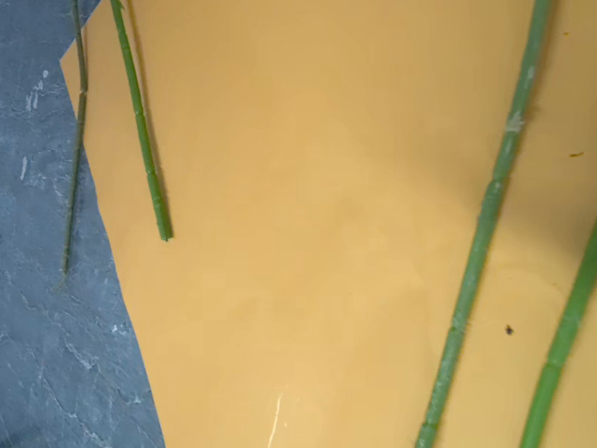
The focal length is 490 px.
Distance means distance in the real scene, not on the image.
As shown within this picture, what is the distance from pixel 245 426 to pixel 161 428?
65mm

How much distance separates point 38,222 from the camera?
0.35 meters

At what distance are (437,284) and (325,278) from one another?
0.160 feet

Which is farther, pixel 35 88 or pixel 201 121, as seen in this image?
pixel 35 88

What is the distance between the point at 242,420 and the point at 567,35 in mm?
197

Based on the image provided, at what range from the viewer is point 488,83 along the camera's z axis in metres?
0.18

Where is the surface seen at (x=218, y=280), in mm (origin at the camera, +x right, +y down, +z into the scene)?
(-41, 27, 246)

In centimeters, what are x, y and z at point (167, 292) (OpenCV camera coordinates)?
(-7.3, 3.6, 26.8)

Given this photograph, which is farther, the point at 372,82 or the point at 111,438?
the point at 111,438

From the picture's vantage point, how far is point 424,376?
0.600 ft

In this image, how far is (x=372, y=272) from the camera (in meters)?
0.20

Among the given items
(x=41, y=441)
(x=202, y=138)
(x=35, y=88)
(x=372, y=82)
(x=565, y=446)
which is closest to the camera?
(x=565, y=446)

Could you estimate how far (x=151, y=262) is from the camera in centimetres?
27.7

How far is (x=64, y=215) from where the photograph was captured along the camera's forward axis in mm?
334

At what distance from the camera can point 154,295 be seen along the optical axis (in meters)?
0.27

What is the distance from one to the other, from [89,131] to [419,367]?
0.25m

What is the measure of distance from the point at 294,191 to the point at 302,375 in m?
0.08

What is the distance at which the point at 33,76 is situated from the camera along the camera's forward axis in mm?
370

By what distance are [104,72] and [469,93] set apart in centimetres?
23.5

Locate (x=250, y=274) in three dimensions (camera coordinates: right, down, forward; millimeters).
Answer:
(-24, 23, 235)

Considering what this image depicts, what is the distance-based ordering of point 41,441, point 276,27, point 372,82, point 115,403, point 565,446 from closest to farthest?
point 565,446 → point 372,82 → point 276,27 → point 115,403 → point 41,441

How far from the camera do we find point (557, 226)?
6.40 inches
